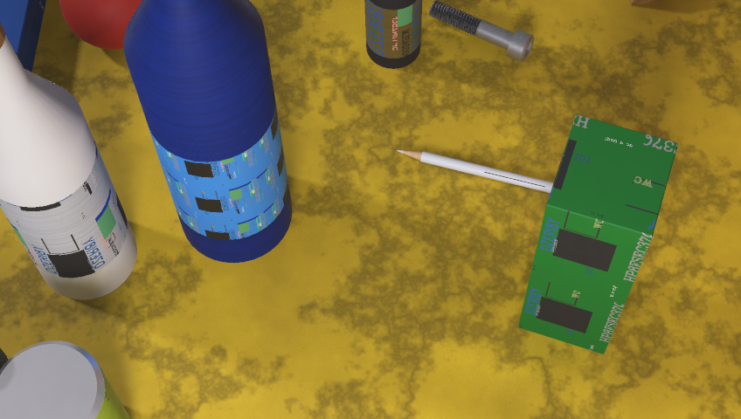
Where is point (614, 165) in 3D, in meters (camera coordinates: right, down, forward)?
(0.151, -0.027, 0.759)

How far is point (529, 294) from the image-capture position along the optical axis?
2.830ft

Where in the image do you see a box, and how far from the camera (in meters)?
(595,231), 0.754 meters

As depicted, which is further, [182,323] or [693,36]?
[693,36]

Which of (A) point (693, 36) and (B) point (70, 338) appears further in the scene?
(A) point (693, 36)

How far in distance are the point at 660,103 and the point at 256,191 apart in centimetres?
35.8

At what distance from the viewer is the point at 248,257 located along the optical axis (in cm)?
94.3

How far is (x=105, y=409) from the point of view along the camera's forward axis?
2.604ft

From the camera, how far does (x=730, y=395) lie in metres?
0.891

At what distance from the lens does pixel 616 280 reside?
80.0 centimetres

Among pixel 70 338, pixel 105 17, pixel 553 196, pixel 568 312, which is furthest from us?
pixel 105 17

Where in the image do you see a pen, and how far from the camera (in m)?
[481, 170], 0.974 m

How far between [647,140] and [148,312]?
0.397 metres

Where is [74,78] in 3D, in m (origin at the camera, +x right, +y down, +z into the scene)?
(-0.249, -0.110, 1.032)

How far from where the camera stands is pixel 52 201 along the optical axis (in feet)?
2.631

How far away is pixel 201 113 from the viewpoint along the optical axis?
2.493 ft

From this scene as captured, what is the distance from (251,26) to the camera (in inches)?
29.57

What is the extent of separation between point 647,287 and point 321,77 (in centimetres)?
31.9

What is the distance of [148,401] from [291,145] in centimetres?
23.8
